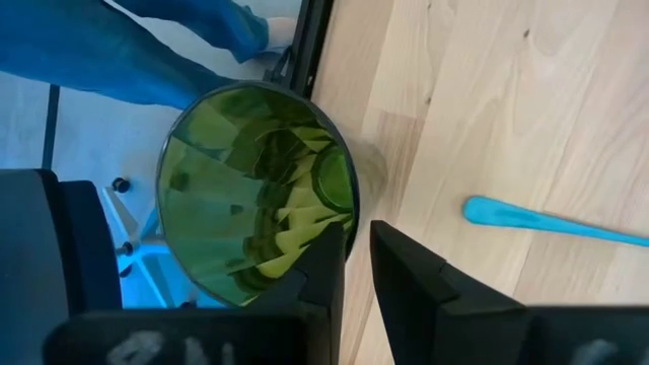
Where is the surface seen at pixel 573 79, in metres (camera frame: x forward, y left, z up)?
(0.214, -0.165, 0.068)

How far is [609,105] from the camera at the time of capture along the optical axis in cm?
20.8

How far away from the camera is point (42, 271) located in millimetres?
729

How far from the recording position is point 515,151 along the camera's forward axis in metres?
0.228

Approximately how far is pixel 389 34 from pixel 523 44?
9.3cm

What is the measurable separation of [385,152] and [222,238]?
0.153 metres

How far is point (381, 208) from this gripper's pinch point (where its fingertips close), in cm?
15.8

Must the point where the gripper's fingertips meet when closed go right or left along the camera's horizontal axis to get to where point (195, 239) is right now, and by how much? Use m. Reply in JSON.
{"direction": "left", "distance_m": 0.065}

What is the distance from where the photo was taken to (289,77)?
0.907 feet

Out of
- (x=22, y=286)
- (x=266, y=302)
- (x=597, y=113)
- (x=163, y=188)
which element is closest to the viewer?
(x=266, y=302)

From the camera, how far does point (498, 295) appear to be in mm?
62

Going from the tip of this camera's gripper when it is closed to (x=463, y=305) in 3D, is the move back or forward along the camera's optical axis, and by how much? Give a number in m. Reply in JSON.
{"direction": "back", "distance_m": 0.052}

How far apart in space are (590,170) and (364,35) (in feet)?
0.609

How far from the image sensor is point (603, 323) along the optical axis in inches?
1.35

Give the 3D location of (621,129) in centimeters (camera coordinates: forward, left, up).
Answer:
(20.7, -18.9, 3.4)

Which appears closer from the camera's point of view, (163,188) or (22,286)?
(163,188)

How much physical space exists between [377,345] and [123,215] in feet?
3.872

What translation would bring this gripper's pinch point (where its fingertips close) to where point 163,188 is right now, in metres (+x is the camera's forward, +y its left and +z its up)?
(0.023, 0.075, 0.016)

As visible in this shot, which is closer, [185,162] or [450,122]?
[185,162]

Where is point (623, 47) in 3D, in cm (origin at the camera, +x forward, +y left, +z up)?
(20.4, -18.8, 8.5)

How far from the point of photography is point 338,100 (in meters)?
0.270

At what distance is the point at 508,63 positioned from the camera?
0.226m

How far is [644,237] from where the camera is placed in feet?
0.675

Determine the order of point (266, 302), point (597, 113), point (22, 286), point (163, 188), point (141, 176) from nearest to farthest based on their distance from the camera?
point (266, 302)
point (163, 188)
point (597, 113)
point (22, 286)
point (141, 176)

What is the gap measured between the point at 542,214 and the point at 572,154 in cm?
4.4

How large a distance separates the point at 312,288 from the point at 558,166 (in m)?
0.226
